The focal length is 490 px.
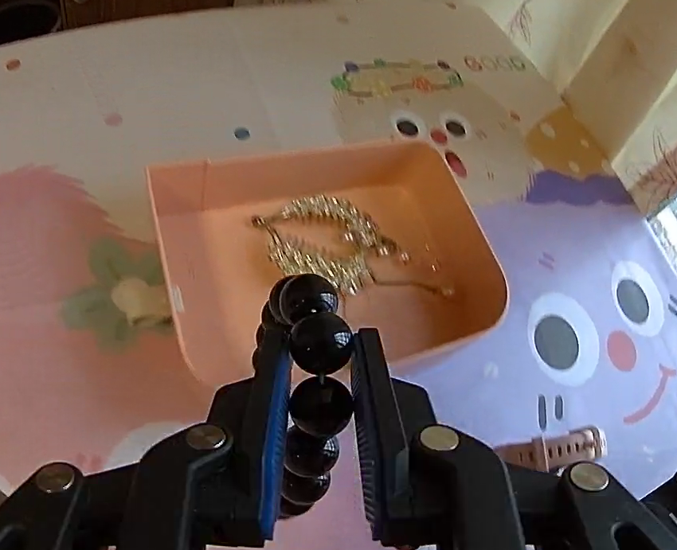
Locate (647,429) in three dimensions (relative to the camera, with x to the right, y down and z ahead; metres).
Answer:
(0.232, 0.122, 0.304)

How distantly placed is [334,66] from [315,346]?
0.328 meters

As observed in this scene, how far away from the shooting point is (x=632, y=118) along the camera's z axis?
381mm

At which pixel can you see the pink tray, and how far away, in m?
(187, 206), 0.275 m

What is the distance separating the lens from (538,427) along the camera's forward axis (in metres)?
0.284

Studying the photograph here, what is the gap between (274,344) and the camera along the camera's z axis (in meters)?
0.113

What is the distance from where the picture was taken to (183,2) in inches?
32.15

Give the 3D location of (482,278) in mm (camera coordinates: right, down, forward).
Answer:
(85, 3, 284)

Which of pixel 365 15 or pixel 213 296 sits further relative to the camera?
pixel 365 15

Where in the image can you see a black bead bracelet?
(315, 358)

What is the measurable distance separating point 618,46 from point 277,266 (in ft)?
1.183

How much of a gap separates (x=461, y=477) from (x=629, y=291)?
1.191ft

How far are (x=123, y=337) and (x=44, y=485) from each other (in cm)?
19.1

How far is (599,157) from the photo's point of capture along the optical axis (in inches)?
16.81

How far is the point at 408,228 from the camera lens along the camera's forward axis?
0.322m

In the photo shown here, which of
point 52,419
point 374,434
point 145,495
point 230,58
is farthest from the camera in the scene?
point 230,58

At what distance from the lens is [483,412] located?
28.0 cm

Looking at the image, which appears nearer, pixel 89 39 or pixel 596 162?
pixel 89 39

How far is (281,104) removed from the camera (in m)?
0.346
